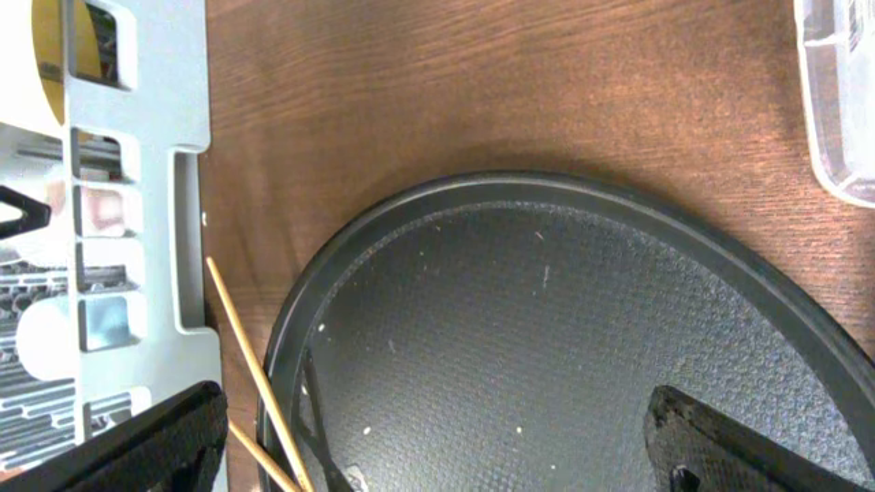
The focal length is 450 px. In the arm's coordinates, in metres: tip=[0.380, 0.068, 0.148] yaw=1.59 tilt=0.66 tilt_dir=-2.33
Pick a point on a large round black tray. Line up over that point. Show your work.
Large round black tray: pixel (547, 315)
Going straight down, the gripper lands at: (577, 317)
Gap right in the image ≈ -0.016 m
Gap up in the image ≈ 0.000 m
Image right, in the arm's axes = (cos(yaw), sin(yaw)) = (cos(1.59), sin(1.59)) = (-0.019, 1.000)
Image up, in the arm's axes = (-sin(yaw), cos(yaw)) = (-1.000, -0.019)
Move = gap right * image right + gap up * image up = -0.016 * (-0.019, 1.000) + 0.000 * (-1.000, -0.019) = (0.000, -0.016) m
Goal = tip + move = (0.380, 0.068) + (0.000, -0.016) = (0.380, 0.052) m
Length of the move = sqrt(0.000^2 + (-0.016)^2) = 0.016 m
Lined up before the move (within 0.02 m)? 0.016 < 0.02, so yes
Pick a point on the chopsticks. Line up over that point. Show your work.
Chopsticks: pixel (241, 342)
Going straight down, the gripper lands at: (577, 317)
Gap right in the image ≈ -0.249 m
Gap up in the image ≈ -0.037 m
Image right, in the arm's axes = (cos(yaw), sin(yaw)) = (cos(1.59), sin(1.59)) = (-0.019, 1.000)
Image up, in the arm's axes = (-sin(yaw), cos(yaw)) = (-1.000, -0.019)
Move = gap right * image right + gap up * image up = -0.249 * (-0.019, 1.000) + (-0.037) * (-1.000, -0.019) = (0.042, -0.248) m
Goal = tip + move = (0.380, 0.068) + (0.042, -0.248) = (0.422, -0.180) m
Length of the move = sqrt(0.042^2 + (-0.248)^2) = 0.252 m
Lined up before the move (within 0.02 m)? 0.252 >= 0.02, so no
